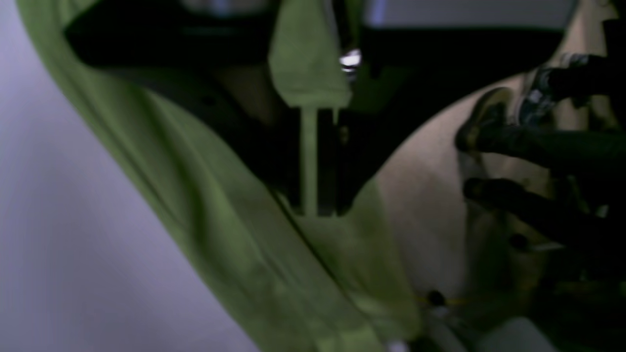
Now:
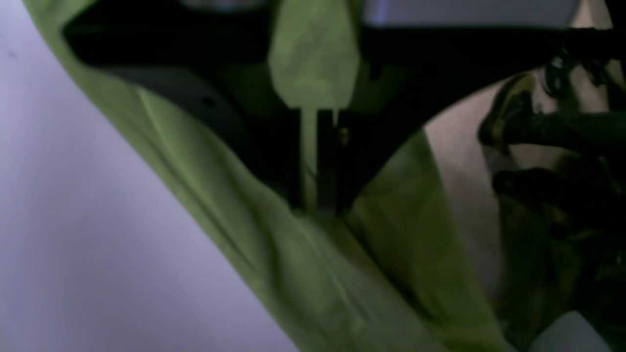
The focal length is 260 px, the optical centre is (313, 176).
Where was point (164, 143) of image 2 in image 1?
[96, 93]
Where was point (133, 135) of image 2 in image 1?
[67, 83]
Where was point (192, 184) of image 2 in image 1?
[122, 137]
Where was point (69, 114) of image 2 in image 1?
[16, 59]
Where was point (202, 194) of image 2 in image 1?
[131, 148]
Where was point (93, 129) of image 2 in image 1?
[34, 75]
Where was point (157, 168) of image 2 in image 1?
[88, 118]
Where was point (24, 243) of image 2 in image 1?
out of view
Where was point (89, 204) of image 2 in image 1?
[24, 145]
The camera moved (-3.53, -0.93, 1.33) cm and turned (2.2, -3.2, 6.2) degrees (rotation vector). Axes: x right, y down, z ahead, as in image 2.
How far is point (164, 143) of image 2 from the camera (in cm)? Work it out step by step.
Match in image 1: (96, 93)
Lens distortion: small
Without the rotation = (96, 93) rotated by (-2.2, 3.2, -6.2) degrees = (115, 129)
Parallax in x = 115 - 164 = -49 px
Pixels from centre = 115 - 313 = -198 px
Depth = (focal length * move right - pixels from centre * move ahead) / parallax = (260 * (-3.53) - (-198) * 1.33) / (-49) = (-917.8 - (-263.34)) / (-49) = -654.46 / (-49) = 13.4 cm
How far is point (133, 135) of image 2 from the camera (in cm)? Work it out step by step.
Match in image 1: (67, 83)
Lens distortion: small
Without the rotation = (67, 83) rotated by (-2.2, 3.2, -6.2) degrees = (88, 123)
Parallax in x = 88 - 133 = -45 px
Pixels from centre = 88 - 313 = -225 px
Depth = (focal length * move right - pixels from centre * move ahead) / parallax = (260 * (-3.53) - (-225) * 1.33) / (-45) = (-917.8 - (-299.25)) / (-45) = -618.55 / (-45) = 13.7 cm
